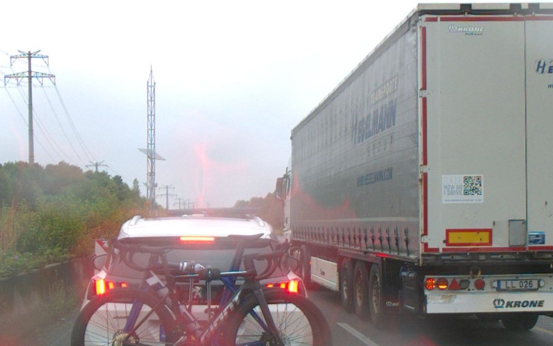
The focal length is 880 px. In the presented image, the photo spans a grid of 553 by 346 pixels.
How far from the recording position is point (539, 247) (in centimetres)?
1045

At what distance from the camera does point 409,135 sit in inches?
446

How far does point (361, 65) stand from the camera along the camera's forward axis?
1461 centimetres

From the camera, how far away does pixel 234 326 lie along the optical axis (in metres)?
5.76

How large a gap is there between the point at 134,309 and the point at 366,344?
601 cm

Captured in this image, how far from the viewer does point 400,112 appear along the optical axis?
1192 centimetres

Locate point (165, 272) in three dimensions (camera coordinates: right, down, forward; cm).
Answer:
(-71, 60, 559)

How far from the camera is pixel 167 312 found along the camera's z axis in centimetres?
543

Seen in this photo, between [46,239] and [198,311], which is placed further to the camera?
[46,239]

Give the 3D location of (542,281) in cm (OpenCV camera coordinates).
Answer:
(318, 125, 1073)

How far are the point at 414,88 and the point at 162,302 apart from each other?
19.9 ft

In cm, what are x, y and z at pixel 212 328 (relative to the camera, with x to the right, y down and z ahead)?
(-45, 104, 616)

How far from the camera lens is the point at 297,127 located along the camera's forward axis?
23265 millimetres

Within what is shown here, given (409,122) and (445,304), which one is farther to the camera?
(409,122)

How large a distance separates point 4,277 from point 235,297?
643 cm

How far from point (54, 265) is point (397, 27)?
25.0ft

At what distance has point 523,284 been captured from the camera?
10766mm

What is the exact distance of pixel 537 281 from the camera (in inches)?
424

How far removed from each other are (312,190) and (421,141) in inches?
390

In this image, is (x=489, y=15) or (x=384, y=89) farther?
(x=384, y=89)

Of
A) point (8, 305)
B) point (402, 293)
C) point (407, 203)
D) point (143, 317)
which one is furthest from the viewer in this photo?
point (402, 293)

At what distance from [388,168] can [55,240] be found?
7.72 m

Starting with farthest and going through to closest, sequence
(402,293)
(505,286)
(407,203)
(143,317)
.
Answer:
1. (402,293)
2. (407,203)
3. (505,286)
4. (143,317)
